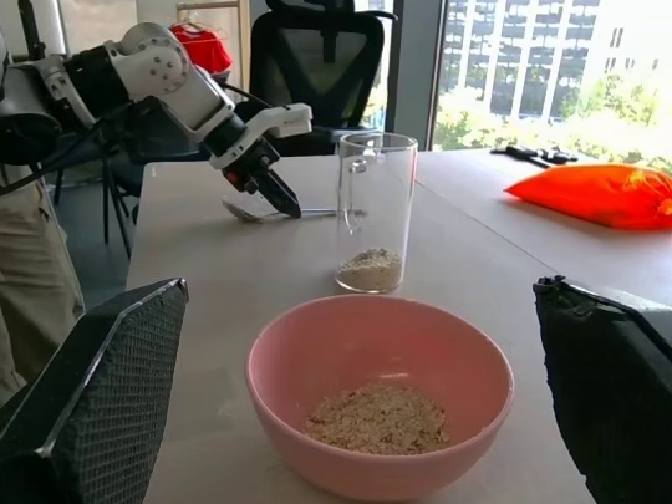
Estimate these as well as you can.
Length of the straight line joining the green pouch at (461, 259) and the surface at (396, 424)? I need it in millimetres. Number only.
No green pouch in this image
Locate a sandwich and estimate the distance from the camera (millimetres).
No sandwich in this image
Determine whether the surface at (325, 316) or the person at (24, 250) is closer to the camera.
surface at (325, 316)
